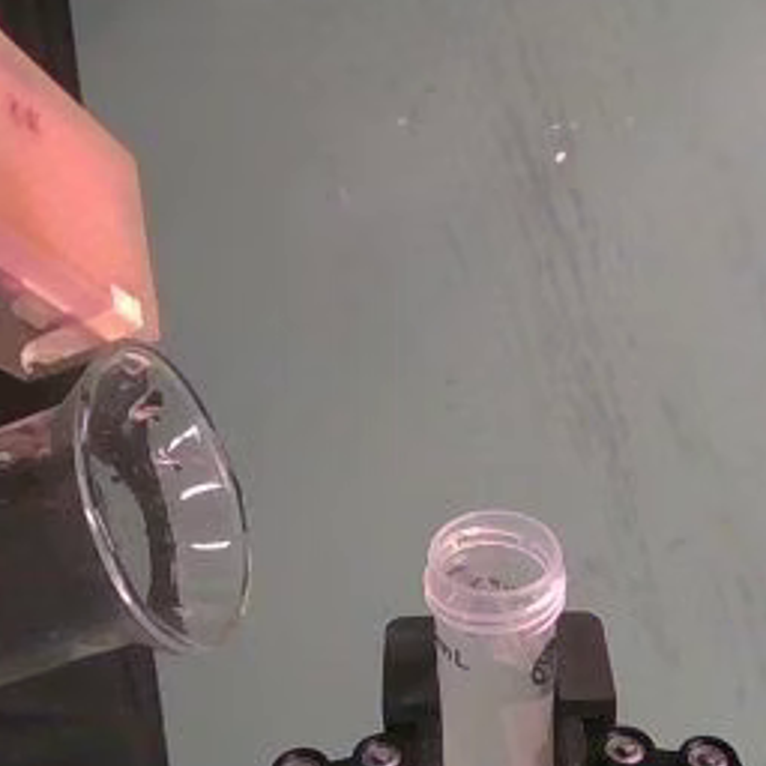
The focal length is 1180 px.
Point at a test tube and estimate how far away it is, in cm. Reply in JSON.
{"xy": [495, 737], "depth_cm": 14.7}
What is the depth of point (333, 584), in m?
0.805
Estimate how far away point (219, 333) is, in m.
0.901
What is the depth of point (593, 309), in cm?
82.5
